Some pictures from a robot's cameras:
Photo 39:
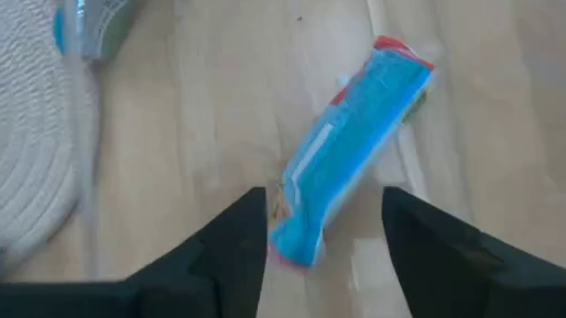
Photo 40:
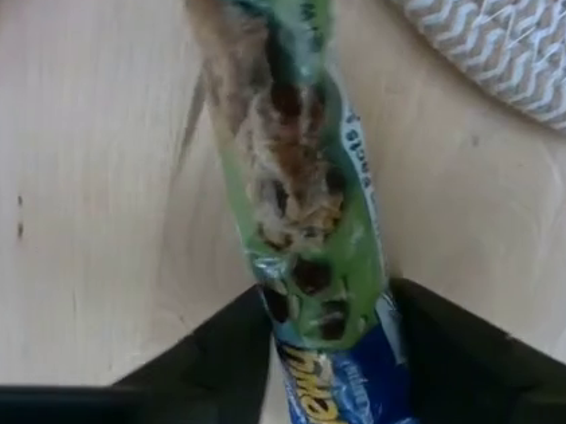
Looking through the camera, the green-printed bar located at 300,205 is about 77 millimeters away.
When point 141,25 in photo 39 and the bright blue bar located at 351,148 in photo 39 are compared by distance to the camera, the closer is the bright blue bar located at 351,148 in photo 39.
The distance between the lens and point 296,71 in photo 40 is 74 millimeters.
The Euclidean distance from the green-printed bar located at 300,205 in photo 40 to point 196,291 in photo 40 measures 42 millimeters.
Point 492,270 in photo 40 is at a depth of 106 millimeters.
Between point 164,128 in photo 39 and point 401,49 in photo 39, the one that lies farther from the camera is point 164,128 in photo 39.
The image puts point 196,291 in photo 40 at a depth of 105 millimeters.
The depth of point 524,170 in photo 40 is 101 millimeters.
